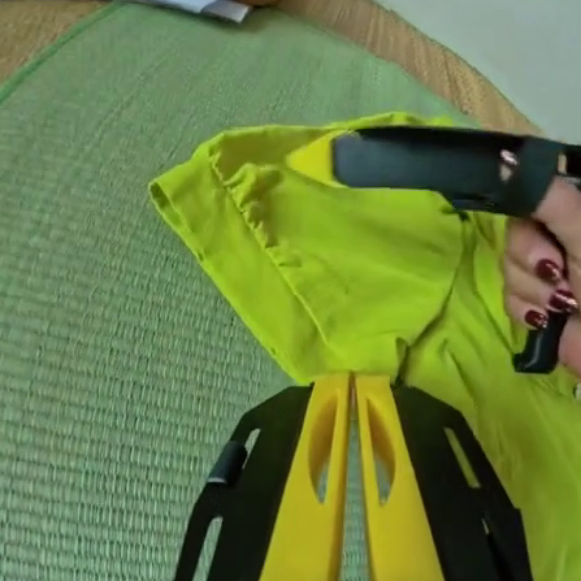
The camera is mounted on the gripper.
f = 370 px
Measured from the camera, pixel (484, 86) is fifty-nine centimetres away.
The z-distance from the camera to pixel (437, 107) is forty-three centimetres.
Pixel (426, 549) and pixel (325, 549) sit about two centimetres from each other.
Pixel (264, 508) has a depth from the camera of seven centimetres.
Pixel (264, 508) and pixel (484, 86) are seventy-seven centimetres apart.
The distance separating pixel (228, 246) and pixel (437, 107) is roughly thirty-seven centimetres.
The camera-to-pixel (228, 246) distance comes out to twenty-one centimetres.
